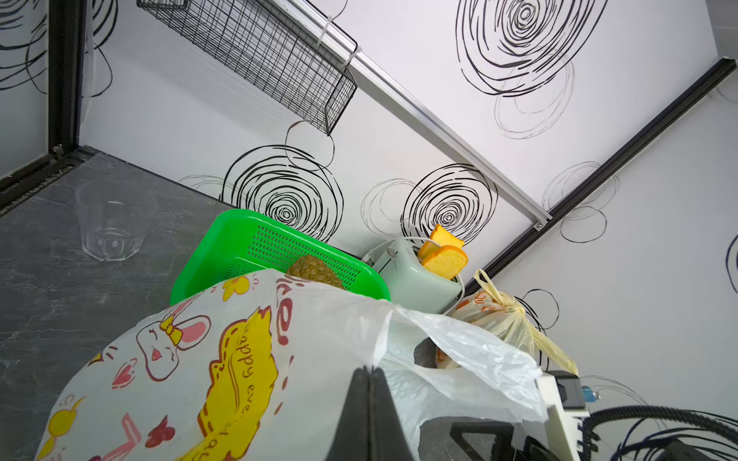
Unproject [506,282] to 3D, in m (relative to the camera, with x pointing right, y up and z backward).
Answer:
(0.515, -0.171, -0.945)

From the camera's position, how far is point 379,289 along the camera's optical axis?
594mm

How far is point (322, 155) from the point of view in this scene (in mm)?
643

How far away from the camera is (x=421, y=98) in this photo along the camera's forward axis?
0.60 meters

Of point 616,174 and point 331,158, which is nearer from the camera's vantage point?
point 331,158

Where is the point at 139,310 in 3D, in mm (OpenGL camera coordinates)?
(-321, -102, -363)

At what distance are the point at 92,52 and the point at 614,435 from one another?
1.32m

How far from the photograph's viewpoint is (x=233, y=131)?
1.878 feet

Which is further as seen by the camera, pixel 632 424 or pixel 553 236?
pixel 553 236

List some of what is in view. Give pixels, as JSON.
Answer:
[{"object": "translucent white plastic bag", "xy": [327, 350]}]

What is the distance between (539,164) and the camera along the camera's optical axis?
2.496 feet

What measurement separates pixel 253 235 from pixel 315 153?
0.25 m

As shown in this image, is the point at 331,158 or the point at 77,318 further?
the point at 331,158

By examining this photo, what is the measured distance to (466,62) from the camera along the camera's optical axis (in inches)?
22.46

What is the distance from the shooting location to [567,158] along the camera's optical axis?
76.6 cm

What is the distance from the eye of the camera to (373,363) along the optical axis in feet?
0.35

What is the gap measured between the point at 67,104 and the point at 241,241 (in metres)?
0.38

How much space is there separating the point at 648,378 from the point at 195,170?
1144 millimetres
